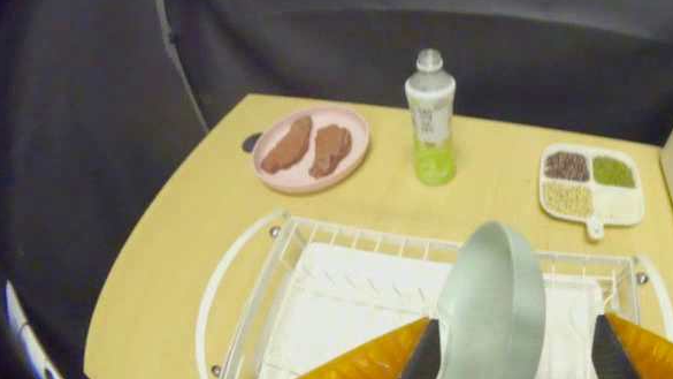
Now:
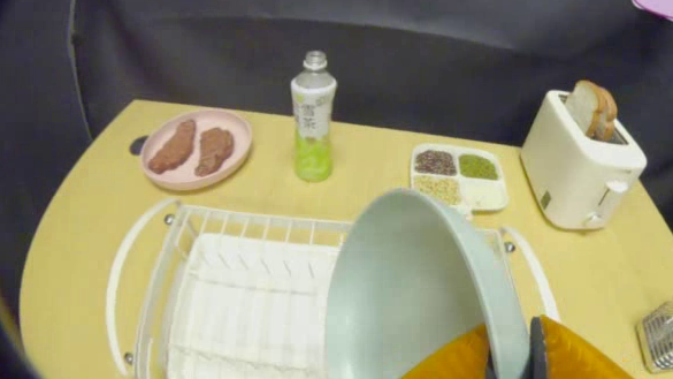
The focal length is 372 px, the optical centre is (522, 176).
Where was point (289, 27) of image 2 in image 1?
[405, 18]
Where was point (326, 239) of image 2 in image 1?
[439, 256]
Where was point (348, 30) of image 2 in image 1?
[468, 20]
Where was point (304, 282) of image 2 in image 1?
[413, 301]
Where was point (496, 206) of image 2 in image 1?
[630, 220]
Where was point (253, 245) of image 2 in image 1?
[363, 256]
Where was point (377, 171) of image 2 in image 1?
[503, 175]
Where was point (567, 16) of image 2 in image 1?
out of view
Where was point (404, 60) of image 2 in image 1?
[535, 52]
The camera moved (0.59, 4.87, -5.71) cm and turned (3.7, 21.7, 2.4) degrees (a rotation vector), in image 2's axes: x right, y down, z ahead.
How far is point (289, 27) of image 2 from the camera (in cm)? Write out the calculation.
Same point in image 1: (405, 18)
Lens distortion: too large to triangulate
Estimated depth ≈ 56.2 cm
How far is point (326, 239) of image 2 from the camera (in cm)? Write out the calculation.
Same point in image 1: (439, 256)
Lens distortion: too large to triangulate
Estimated depth ≈ 43.8 cm
